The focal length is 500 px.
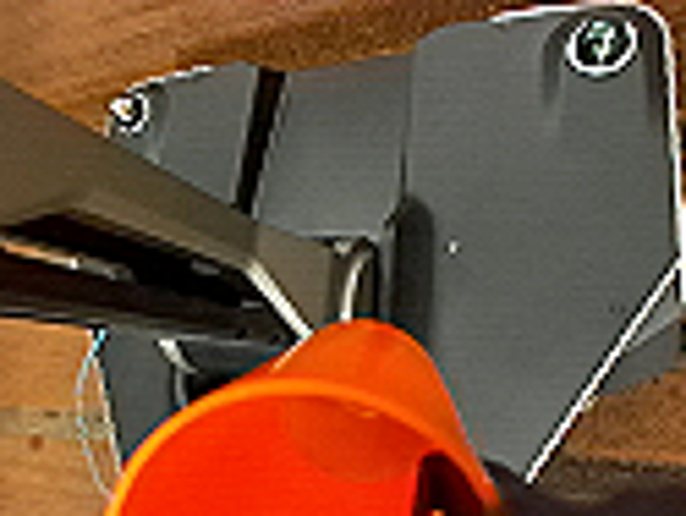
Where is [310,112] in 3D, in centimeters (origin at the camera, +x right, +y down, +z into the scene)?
(-3.8, -17.3, 59.3)

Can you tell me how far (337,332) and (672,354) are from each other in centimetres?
33.4

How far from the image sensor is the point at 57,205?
20.7 centimetres

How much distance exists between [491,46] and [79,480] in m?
1.043

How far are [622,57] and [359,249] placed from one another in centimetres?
27.9

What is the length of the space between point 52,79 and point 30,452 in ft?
2.684

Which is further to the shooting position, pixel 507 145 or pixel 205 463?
pixel 507 145

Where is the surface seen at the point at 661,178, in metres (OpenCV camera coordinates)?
(0.255, -0.064, 0.378)

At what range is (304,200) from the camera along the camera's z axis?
1.824ft

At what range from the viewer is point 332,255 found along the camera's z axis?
37.0 cm

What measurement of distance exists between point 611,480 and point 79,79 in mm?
1270

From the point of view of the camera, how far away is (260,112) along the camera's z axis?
59.6cm

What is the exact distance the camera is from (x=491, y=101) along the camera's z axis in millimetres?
445

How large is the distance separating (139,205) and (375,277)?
20.8cm

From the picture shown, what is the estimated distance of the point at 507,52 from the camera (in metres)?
0.448

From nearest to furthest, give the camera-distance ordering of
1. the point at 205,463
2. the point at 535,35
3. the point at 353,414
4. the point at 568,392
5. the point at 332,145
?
the point at 205,463 → the point at 353,414 → the point at 568,392 → the point at 535,35 → the point at 332,145

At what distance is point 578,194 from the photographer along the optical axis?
0.400 m

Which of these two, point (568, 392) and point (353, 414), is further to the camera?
point (568, 392)

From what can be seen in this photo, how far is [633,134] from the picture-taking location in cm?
39.3

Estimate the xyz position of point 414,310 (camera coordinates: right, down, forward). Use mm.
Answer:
(62, 45, 423)

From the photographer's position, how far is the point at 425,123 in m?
0.464

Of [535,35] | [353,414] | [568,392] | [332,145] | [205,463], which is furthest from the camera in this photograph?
[332,145]

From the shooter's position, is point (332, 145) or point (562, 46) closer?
point (562, 46)
